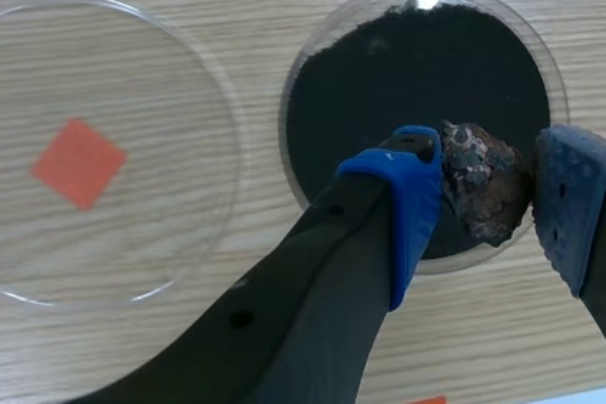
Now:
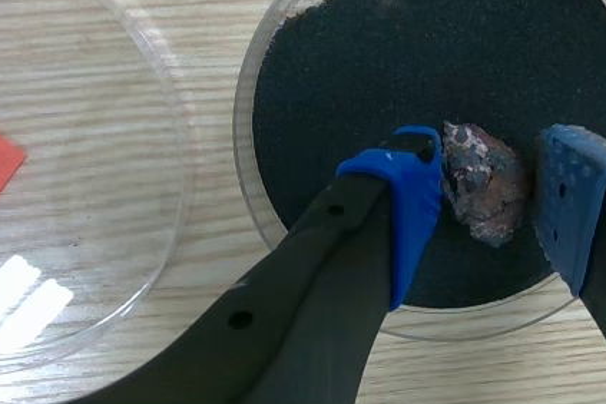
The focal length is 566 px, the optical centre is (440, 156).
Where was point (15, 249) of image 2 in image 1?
[114, 226]
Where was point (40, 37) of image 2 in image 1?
[141, 74]
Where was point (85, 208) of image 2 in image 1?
[165, 194]
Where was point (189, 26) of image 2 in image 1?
[243, 63]
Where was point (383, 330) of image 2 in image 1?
hidden
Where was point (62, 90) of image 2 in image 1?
[153, 110]
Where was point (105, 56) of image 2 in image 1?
[184, 85]
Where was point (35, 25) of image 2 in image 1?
[138, 66]
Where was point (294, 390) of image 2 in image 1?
on the gripper
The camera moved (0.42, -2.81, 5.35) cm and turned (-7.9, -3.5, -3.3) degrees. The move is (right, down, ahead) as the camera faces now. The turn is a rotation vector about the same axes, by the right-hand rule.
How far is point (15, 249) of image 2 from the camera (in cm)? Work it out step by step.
Match in image 1: (114, 226)
Lens distortion: too large to triangulate
Depth by eye ≈ 12.1 cm
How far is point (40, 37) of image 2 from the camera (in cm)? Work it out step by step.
Match in image 1: (141, 74)
Lens distortion: small
Without the rotation = (141, 74) rotated by (7.9, 3.5, 3.3) degrees = (183, -20)
Shift in x = 183 - 40 = 143 px
Pixels from centre = 183 - 440 = -257 px
Depth = (focal length * move right - pixels from centre * move ahead) / shift = (566 * 0.42 - (-257) * 5.35) / 143 = (237.72 - (-1374.95)) / 143 = 1612.67 / 143 = 11.3 cm
